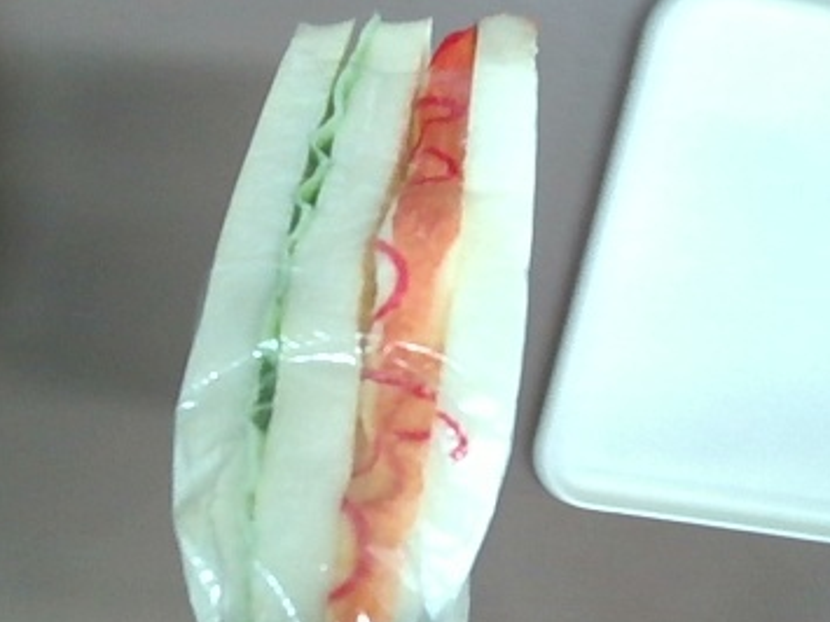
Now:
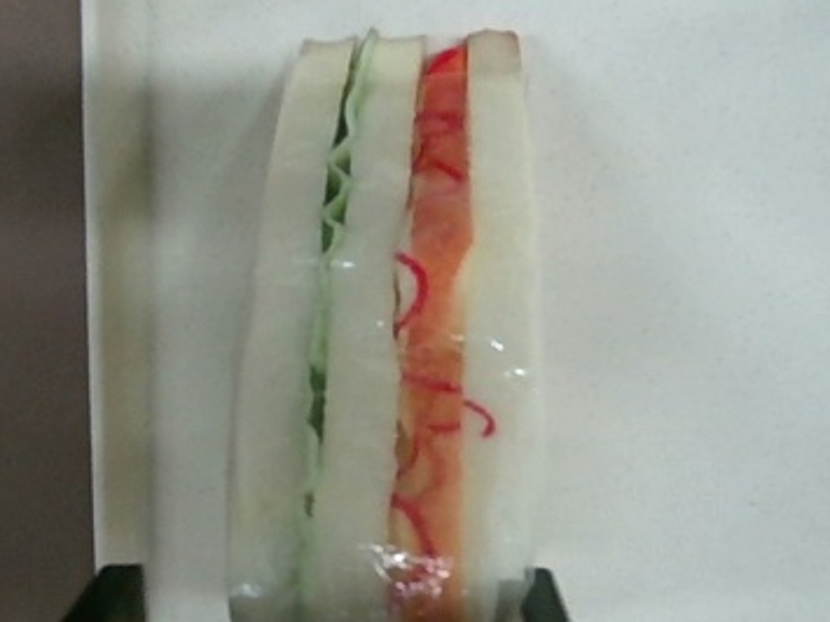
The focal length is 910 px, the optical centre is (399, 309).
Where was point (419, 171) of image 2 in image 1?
moved
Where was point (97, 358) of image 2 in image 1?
[604, 218]
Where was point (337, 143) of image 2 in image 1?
moved
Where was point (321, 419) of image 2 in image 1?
moved
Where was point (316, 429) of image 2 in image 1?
moved
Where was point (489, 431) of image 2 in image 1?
moved
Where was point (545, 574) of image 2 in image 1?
on the gripper
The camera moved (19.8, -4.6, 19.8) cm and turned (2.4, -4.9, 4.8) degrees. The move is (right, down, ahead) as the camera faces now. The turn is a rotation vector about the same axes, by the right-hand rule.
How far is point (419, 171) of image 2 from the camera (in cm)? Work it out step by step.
In image 1: it moved, so can't triangulate
Depth by eye ≈ 17.0 cm
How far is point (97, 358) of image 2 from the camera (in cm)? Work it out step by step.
In image 1: (604, 218)
Lens distortion: small
Without the rotation = (604, 218) rotated by (-2.4, 4.9, -4.8) degrees = (680, 234)
Disparity in x = 680 - 97 = 583 px
Pixels from centre = 680 - 399 = 281 px
Depth = (focal length · move right - pixels from centre · move ahead) / disparity = (910 · 19.8 - 281 · 19.8) / 583 = (18018 - 5563.8) / 583 = 12454.2 / 583 = 21.4 cm
